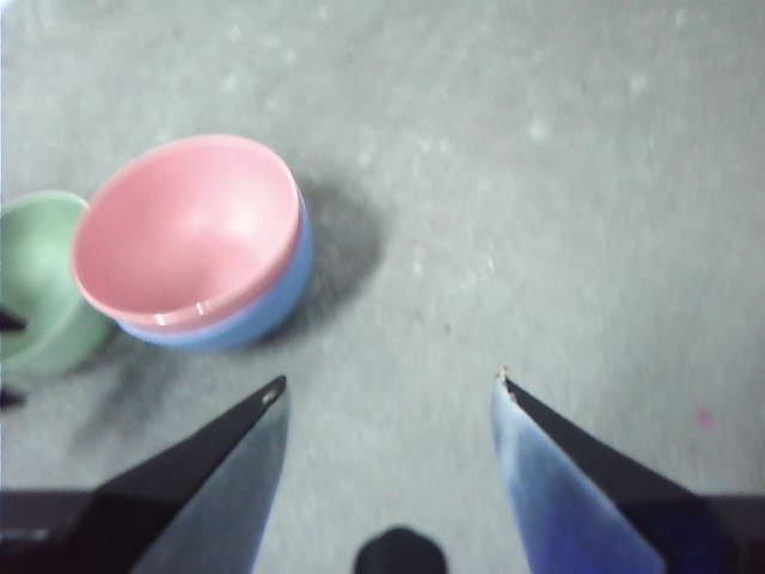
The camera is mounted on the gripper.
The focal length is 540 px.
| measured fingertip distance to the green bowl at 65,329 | 12.6in. |
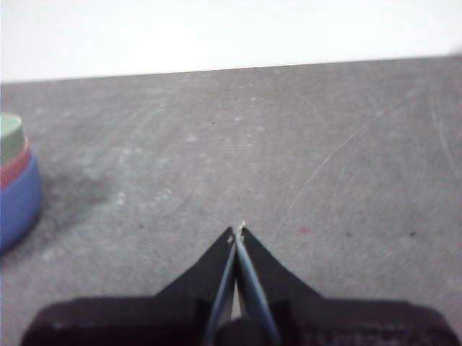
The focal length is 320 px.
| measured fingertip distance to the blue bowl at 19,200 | 9.5in. |
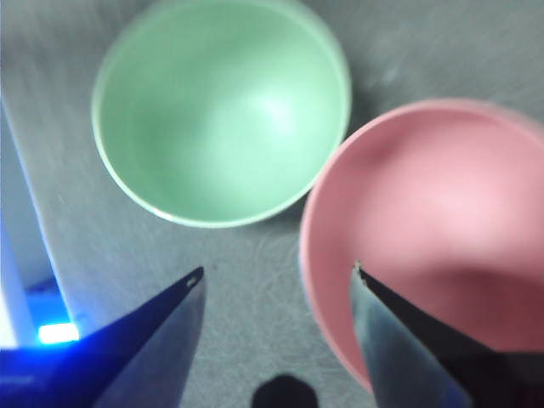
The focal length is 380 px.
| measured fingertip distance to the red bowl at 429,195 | 6.0in. |
